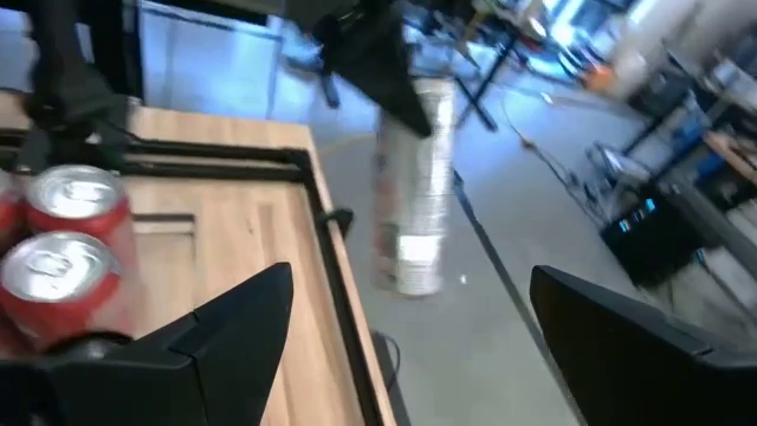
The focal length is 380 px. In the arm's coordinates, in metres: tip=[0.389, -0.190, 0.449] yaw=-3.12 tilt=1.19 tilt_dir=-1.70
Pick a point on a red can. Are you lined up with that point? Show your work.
Red can: pixel (77, 200)
Spot straight below the gripper: below the image
Error right in the image: about -0.188 m
Error up in the image: about 0.144 m
Image right, in the arm's axes = (cos(yaw), sin(yaw)) = (cos(-3.12), sin(-3.12)) = (-1.000, -0.022)
Image up, in the arm's axes = (-sin(yaw), cos(yaw)) = (0.022, -1.000)
Move = error right * image right + error up * image up = -0.188 * (-1.000, -0.022) + 0.144 * (0.022, -1.000) = (0.191, -0.140) m
New position = tip + move = (0.389, -0.190) + (0.191, -0.140) = (0.580, -0.330) m
Distance to move = sqrt(0.191^2 + (-0.140)^2) = 0.237 m
Lined up (within 0.02 m)? 0.237 >= 0.02, so no
